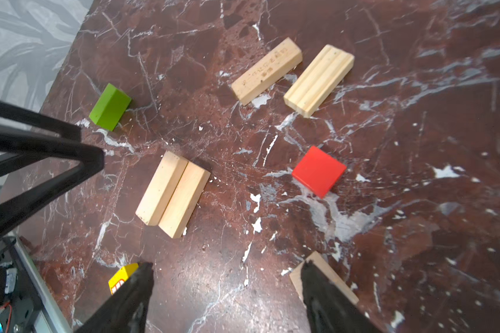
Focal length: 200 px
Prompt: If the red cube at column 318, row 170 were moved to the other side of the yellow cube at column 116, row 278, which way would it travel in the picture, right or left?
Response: left

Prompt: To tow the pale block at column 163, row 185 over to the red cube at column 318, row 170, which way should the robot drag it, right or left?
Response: right

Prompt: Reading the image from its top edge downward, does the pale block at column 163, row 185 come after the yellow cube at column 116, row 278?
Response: no

